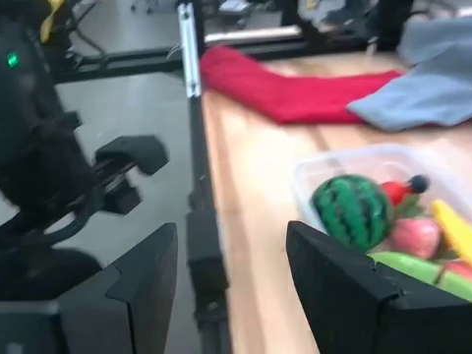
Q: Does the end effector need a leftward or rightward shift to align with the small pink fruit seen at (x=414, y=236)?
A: My answer: right.
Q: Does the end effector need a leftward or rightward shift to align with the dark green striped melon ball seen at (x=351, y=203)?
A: My answer: right.
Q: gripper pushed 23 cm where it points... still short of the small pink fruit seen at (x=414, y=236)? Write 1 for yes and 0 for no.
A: 0
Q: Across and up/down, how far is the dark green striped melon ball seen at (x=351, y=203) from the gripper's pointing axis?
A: The gripper should go 3.7 in right and 1.6 in down.
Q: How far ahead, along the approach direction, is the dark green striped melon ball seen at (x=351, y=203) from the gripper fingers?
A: About 4.3 in.
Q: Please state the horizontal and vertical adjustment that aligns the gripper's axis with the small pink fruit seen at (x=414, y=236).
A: To center the small pink fruit seen at (x=414, y=236) on the tool axis, the gripper moves 5.4 in right and 2.3 in down.
